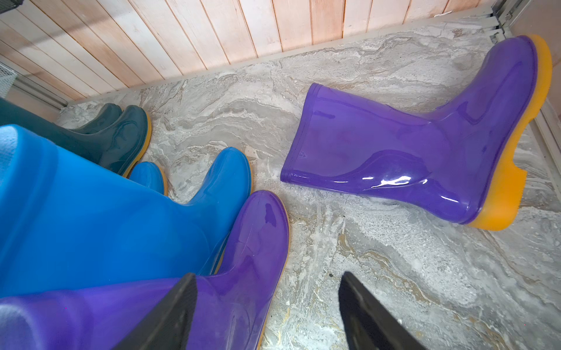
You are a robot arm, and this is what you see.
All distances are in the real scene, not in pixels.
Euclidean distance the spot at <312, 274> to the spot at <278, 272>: 5.3cm
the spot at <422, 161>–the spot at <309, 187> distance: 15.8cm
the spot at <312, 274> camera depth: 29.1cm
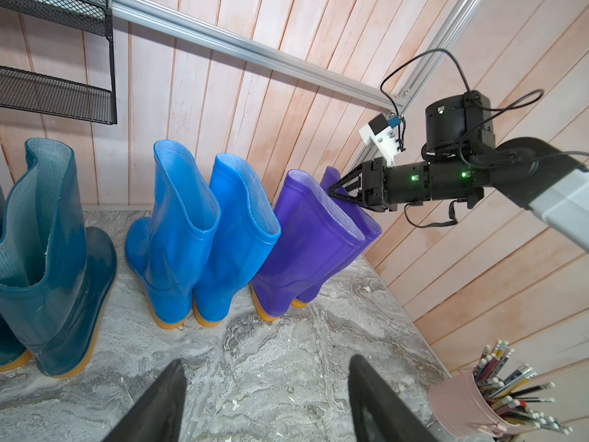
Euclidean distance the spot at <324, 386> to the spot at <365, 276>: 34.7cm
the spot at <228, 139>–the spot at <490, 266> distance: 69.9cm
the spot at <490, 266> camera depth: 65.0cm
